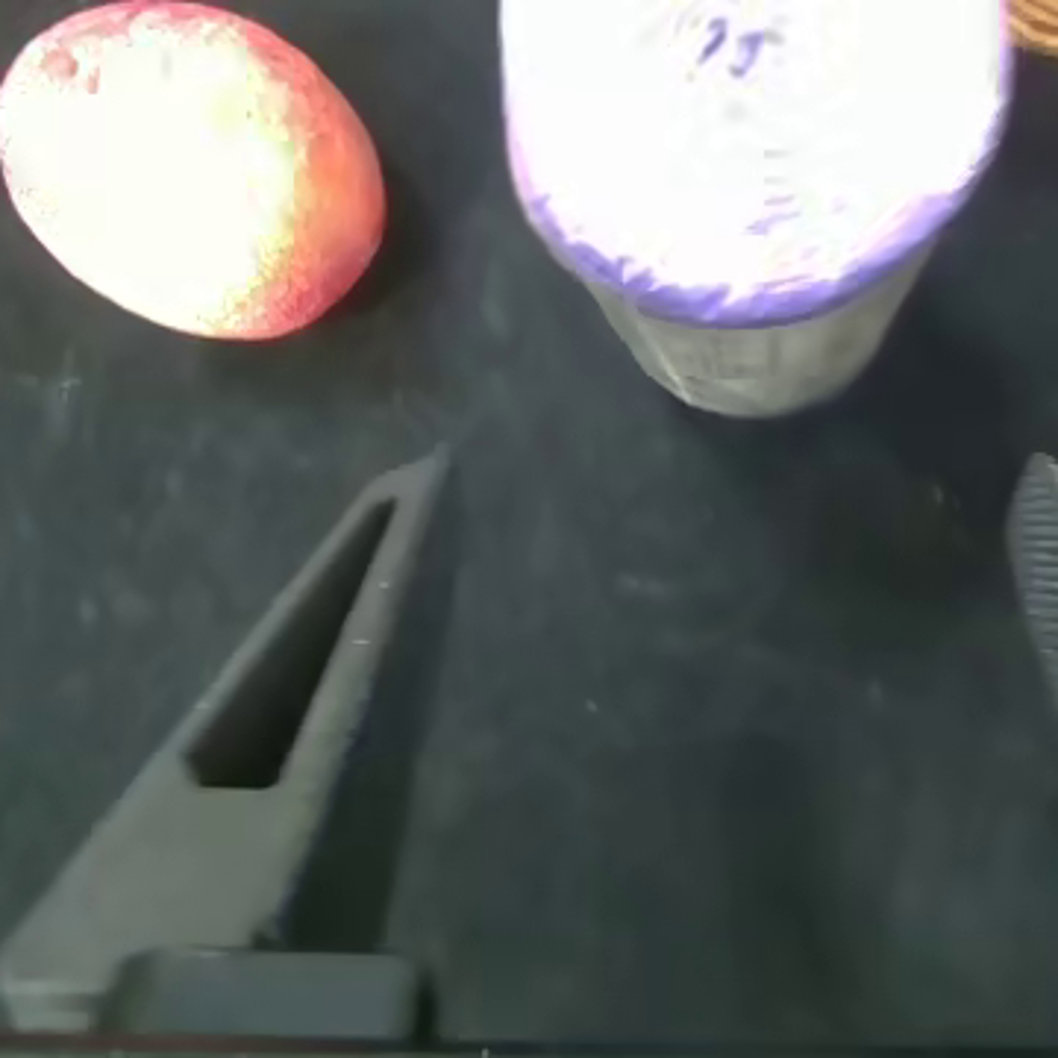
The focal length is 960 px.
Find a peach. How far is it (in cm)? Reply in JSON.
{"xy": [183, 142], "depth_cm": 18.1}
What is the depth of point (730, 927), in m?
0.234
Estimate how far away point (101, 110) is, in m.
0.177
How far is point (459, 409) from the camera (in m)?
0.238
